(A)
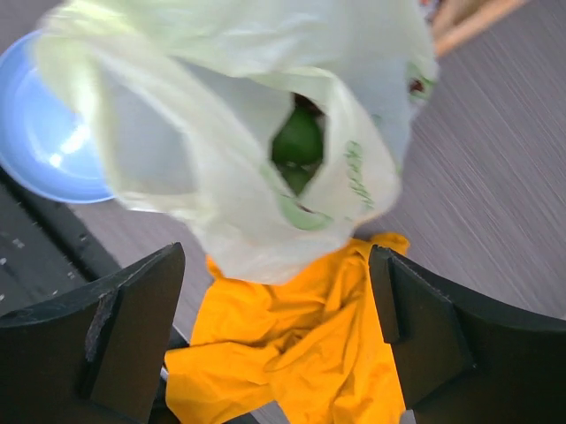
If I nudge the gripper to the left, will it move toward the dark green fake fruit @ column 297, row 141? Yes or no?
no
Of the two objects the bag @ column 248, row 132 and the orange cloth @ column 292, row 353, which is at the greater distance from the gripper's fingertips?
the orange cloth
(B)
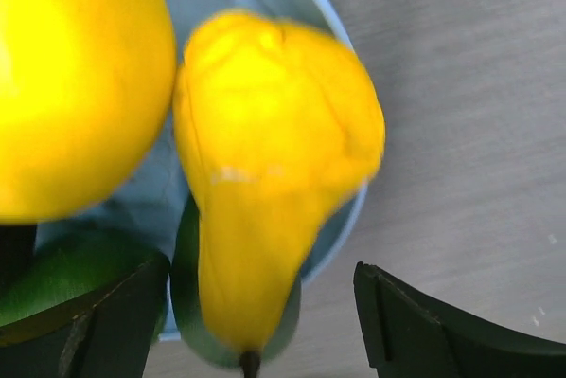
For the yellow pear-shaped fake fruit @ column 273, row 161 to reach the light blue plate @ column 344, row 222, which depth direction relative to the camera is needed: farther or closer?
farther
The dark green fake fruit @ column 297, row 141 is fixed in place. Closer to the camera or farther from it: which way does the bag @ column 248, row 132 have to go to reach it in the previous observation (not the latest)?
farther
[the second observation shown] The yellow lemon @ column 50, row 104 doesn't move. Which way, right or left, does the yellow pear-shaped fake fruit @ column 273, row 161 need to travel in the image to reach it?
left
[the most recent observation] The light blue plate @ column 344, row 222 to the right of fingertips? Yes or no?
yes
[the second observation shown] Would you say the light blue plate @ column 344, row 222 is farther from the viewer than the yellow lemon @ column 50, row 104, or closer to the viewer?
farther
